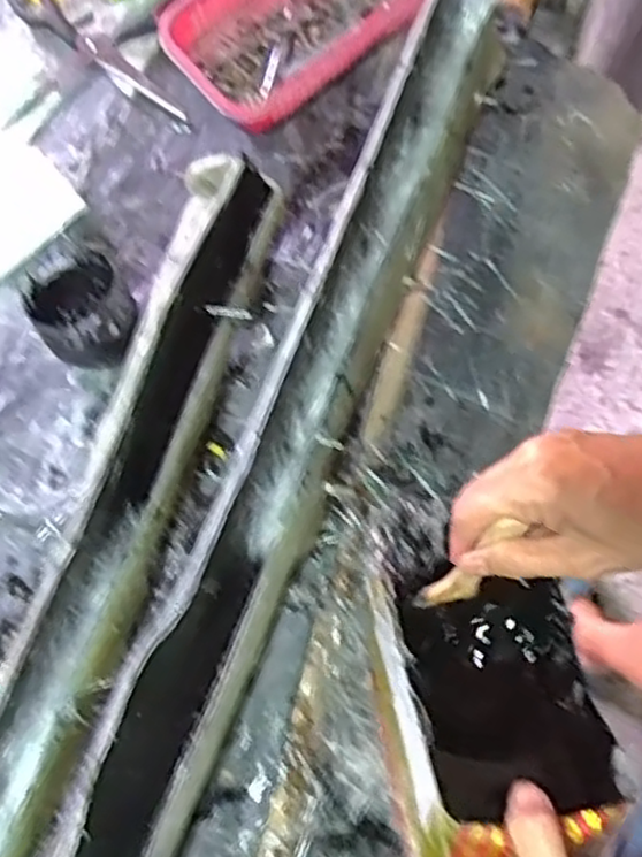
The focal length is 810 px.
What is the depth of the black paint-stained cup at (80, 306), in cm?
63.1
